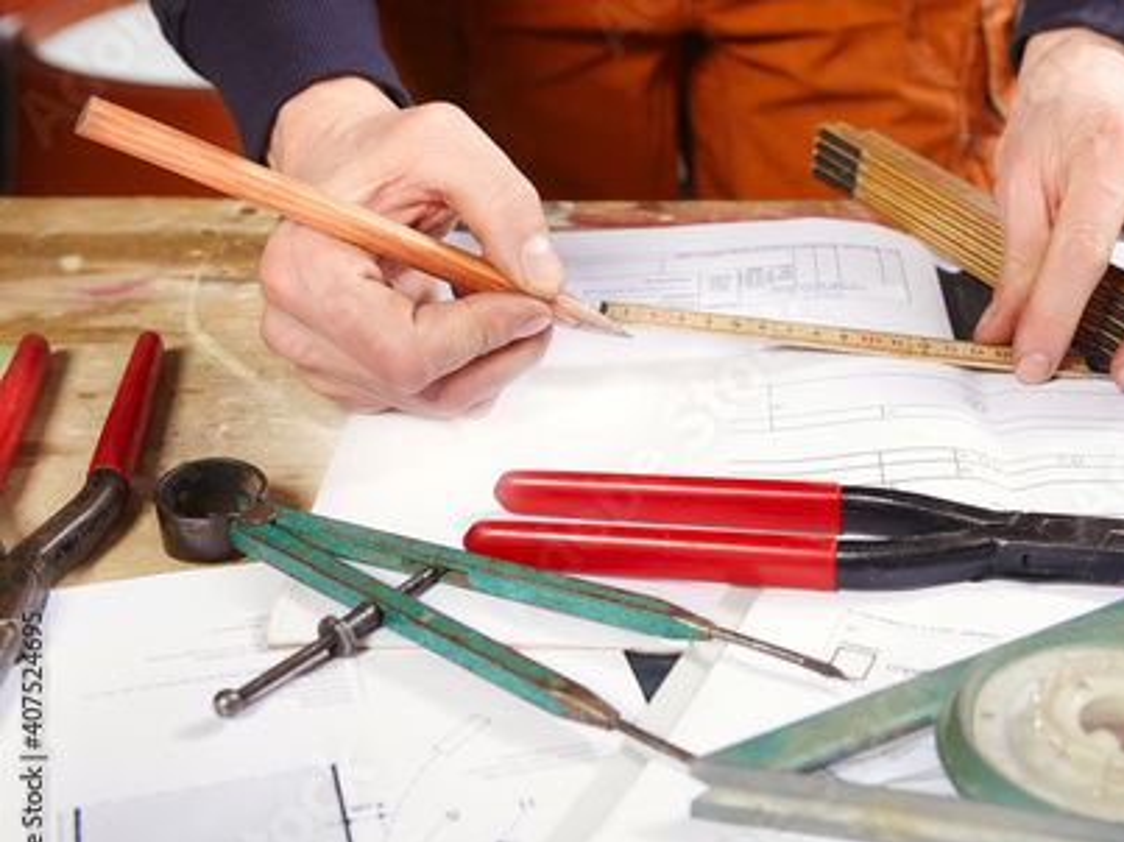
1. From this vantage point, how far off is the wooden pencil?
approx. 66.4 centimetres
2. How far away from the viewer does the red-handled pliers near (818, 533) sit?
approx. 64.9 centimetres
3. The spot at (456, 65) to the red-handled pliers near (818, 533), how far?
approx. 40.7 centimetres
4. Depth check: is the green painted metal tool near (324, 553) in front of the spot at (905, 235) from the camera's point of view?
yes
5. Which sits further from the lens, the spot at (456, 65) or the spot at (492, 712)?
the spot at (456, 65)
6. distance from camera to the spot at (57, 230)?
approx. 83.2 centimetres
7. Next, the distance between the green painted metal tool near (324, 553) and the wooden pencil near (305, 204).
approx. 11.8 centimetres
